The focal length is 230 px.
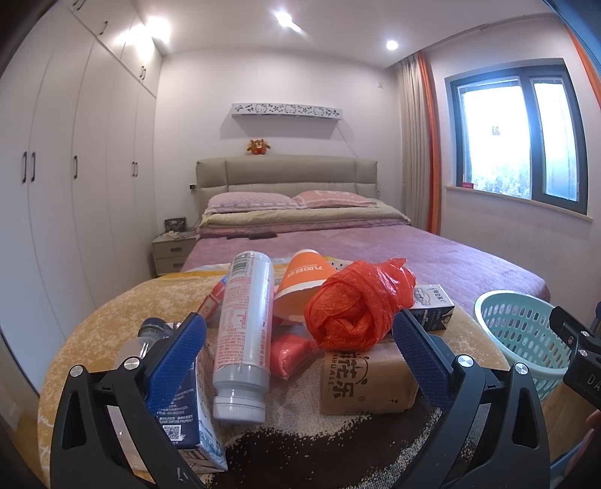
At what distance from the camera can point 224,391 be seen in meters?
0.140

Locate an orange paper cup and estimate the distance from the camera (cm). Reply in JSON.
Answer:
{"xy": [300, 285], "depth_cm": 24.7}

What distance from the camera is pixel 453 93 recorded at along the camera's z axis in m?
1.679

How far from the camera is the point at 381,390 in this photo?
149 mm

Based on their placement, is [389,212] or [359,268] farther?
[389,212]

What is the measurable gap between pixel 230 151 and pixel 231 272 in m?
2.245

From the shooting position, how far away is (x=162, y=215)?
2.099m

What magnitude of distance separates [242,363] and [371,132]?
9.430 feet

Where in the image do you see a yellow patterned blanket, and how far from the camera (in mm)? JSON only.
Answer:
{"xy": [112, 312], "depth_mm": 257}

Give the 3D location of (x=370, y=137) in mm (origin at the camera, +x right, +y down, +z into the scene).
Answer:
(835, -1340, 2458)

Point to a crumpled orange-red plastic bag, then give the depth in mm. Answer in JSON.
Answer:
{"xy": [357, 305], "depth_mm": 188}

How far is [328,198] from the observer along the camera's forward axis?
71.74 inches

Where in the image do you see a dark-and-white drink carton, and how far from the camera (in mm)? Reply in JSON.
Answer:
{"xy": [431, 305], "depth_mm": 239}

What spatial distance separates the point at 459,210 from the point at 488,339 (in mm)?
2238

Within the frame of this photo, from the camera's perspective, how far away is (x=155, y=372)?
5.9 cm

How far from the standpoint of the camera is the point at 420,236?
1.503 metres

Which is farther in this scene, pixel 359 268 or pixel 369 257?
pixel 369 257

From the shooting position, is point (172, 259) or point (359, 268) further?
point (172, 259)

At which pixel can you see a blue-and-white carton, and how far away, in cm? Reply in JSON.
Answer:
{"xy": [187, 410], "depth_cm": 10.5}

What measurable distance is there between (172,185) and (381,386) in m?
2.473

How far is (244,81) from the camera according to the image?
1939mm

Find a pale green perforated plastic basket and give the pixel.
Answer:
[526, 338]

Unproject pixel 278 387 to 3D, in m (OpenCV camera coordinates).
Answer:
(-0.021, 0.127, 0.185)
